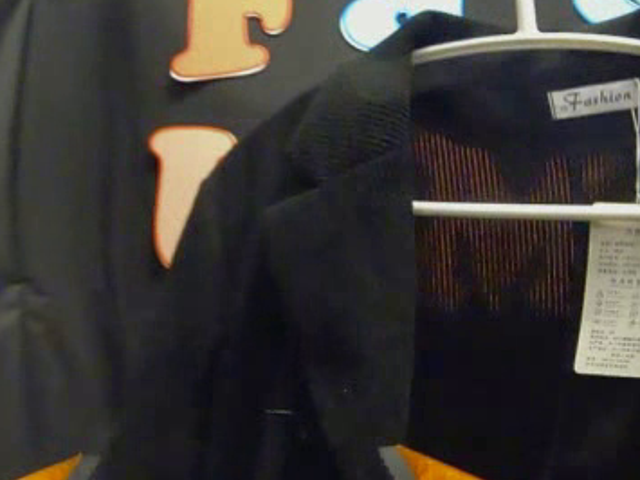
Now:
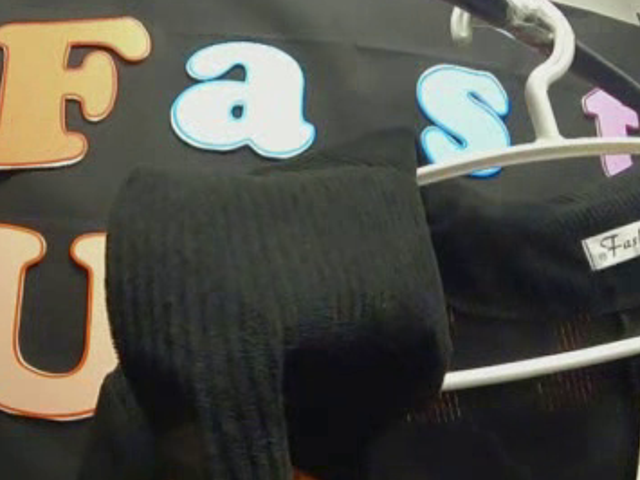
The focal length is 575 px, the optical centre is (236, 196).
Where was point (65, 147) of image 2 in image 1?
[250, 57]
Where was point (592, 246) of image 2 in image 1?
[556, 99]
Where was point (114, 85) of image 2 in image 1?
[289, 2]
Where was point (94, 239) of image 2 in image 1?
hidden
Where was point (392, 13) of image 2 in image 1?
out of view
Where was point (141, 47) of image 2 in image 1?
out of view
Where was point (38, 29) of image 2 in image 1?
out of view
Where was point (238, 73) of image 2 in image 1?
out of view
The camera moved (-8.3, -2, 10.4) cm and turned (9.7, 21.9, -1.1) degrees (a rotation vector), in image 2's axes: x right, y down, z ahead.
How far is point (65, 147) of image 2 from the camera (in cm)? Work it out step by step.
In image 1: (250, 57)
Lens distortion: too large to triangulate
Depth ≈ 81.9 cm
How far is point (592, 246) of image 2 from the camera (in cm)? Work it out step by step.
In image 1: (556, 99)
Lens distortion: too large to triangulate
Depth ≈ 17.7 cm
